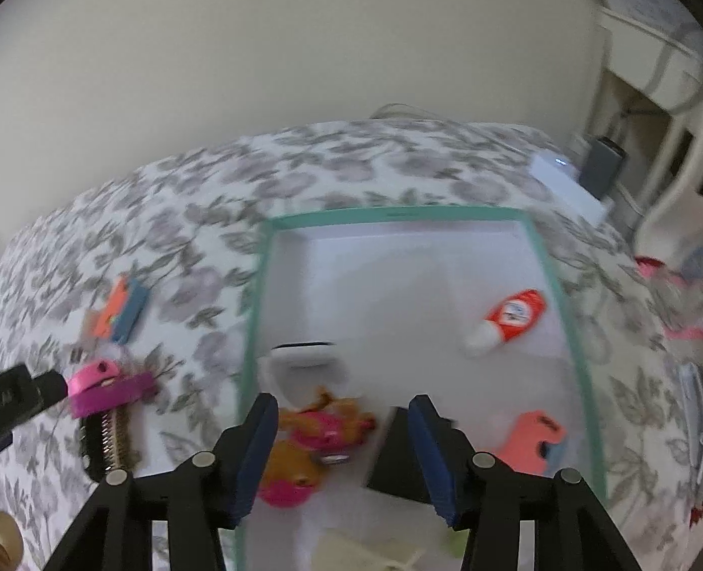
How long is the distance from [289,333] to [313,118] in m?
0.373

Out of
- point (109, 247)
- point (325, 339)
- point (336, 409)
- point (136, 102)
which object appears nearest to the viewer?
point (336, 409)

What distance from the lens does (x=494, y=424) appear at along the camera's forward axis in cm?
17.6

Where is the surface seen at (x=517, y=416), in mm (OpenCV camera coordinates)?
(115, 86, 177)

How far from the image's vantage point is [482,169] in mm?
337

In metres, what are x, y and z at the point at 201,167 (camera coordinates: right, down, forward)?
(-0.214, -0.177, 0.391)

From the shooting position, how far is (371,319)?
22.9cm

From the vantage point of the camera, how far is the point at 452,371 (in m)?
0.200

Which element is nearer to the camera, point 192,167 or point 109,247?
point 109,247

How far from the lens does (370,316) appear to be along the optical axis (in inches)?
9.06

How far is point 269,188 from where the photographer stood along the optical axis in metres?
0.335

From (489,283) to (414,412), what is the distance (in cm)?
17.1

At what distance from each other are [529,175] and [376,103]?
25.2 centimetres

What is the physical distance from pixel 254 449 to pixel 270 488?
3.27 inches

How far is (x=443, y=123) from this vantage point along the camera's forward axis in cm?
40.8

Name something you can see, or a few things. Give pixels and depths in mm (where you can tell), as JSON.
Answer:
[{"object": "cream clip", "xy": [370, 568], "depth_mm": 99}, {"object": "clear cup", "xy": [682, 287]}, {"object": "teal-rimmed box", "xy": [254, 317], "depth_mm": 211}, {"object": "grey adapter", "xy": [602, 163]}, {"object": "white band", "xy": [307, 362]}, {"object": "red-white bottle", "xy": [511, 319], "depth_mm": 198}]

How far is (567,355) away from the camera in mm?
187

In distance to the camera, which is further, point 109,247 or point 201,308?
point 109,247
